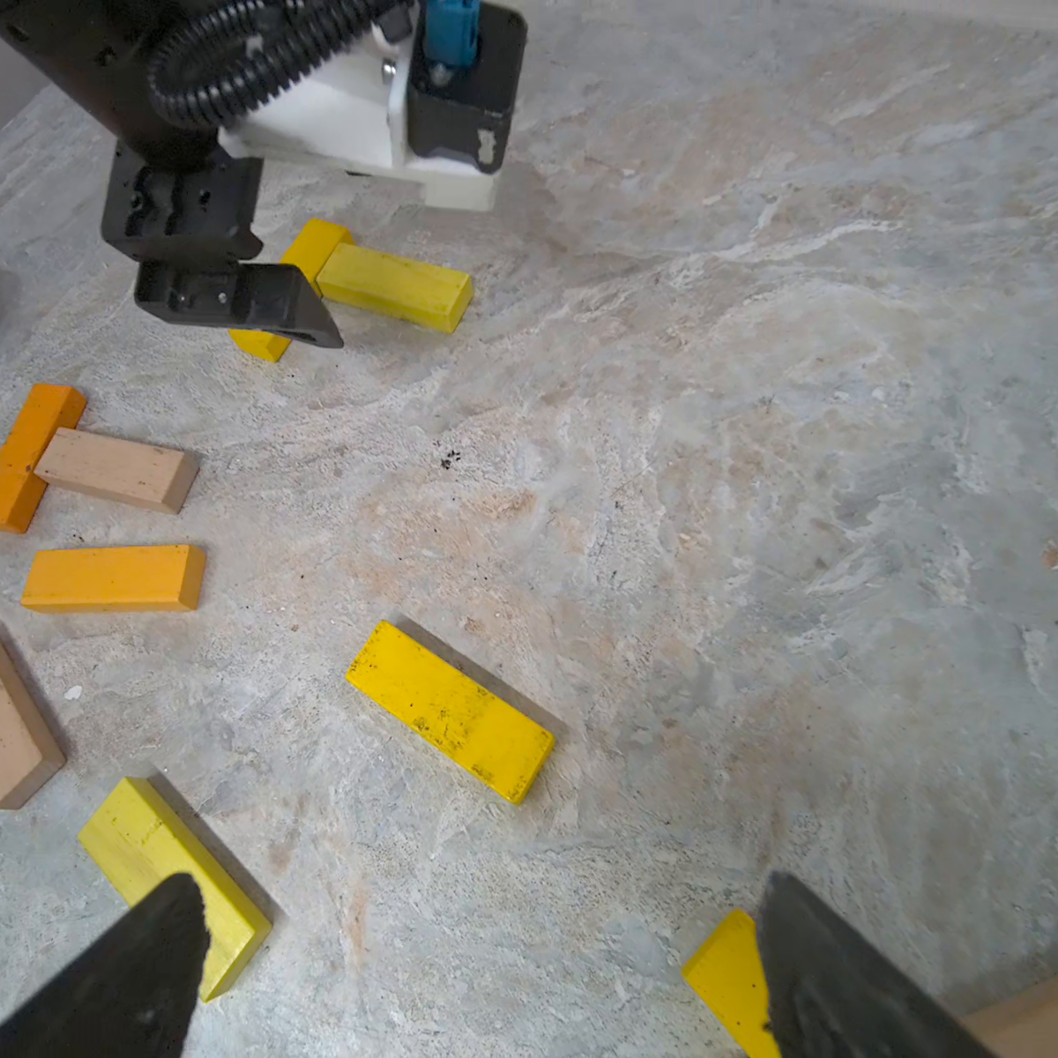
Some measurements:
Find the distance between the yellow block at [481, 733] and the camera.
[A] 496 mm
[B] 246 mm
B
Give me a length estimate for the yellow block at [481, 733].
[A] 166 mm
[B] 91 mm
B
